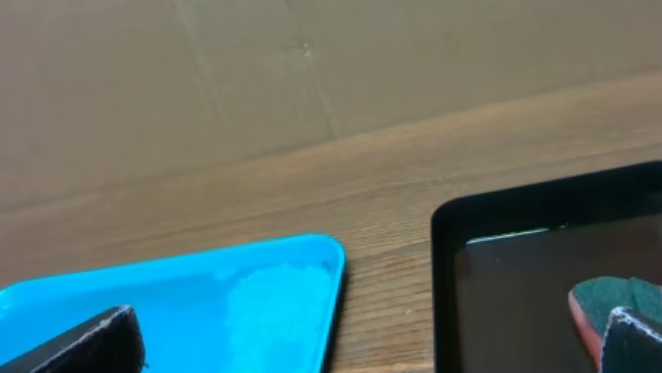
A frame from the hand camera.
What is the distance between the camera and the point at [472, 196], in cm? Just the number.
36.1

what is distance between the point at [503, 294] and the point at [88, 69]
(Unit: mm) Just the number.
624

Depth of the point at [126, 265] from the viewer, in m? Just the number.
0.504

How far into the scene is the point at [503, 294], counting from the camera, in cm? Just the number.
32.3

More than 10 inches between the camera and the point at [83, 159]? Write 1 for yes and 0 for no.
1

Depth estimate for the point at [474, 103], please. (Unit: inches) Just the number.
23.6

